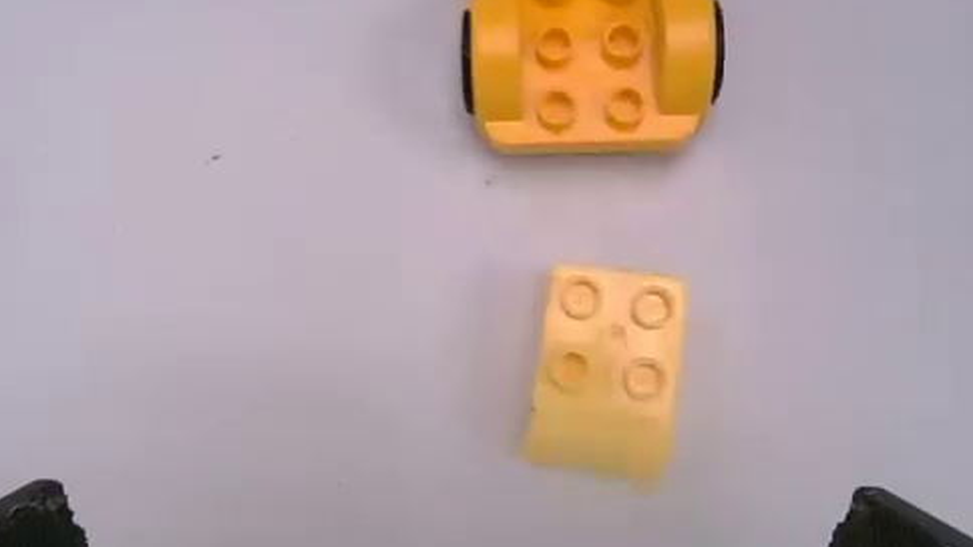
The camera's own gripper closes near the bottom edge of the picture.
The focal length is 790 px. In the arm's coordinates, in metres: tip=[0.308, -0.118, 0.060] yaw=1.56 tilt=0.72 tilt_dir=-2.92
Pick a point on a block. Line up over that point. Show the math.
Block: at (606, 387)
Spot straight below the gripper: (534, 481)
Gap right in the picture ~ 0.018 m
Gap up in the picture ~ 0.021 m
Picture right, in the arm's axes = (cos(yaw), sin(yaw)) = (cos(1.56), sin(1.56)) = (0.011, 1.000)
Picture up, in the arm's axes = (-sin(yaw), cos(yaw)) = (-1.000, 0.011)
Move = gap right * picture right + gap up * picture up = 0.018 * (0.011, 1.000) + 0.021 * (-1.000, 0.011) = (-0.021, 0.018) m
New position = tip + move = (0.308, -0.118) + (-0.021, 0.018) = (0.287, -0.100) m
Length of the move = sqrt((-0.021)**2 + 0.018**2) = 0.028 m
Lined up before moving (within 0.02 m)? 0.028 >= 0.02, so no
